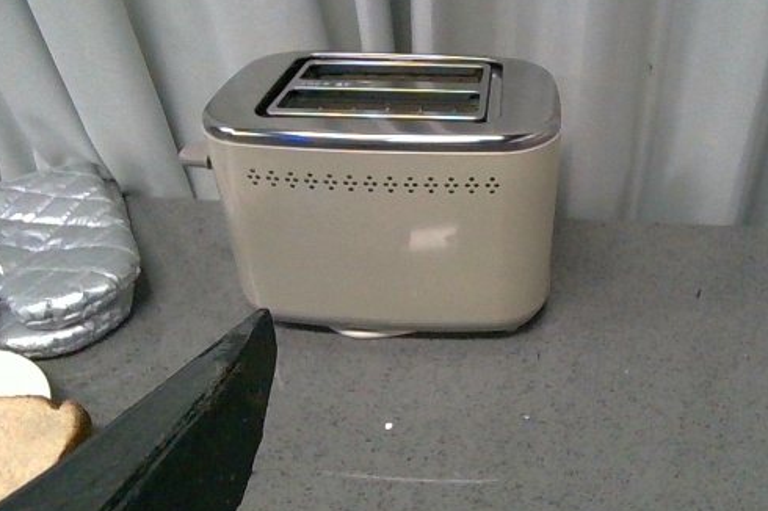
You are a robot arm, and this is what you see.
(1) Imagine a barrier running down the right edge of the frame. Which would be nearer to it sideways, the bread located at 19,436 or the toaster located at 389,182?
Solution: the toaster
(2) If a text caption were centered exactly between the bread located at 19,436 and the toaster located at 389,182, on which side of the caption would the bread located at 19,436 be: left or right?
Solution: left
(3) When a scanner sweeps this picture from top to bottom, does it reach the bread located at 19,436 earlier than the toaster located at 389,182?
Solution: no
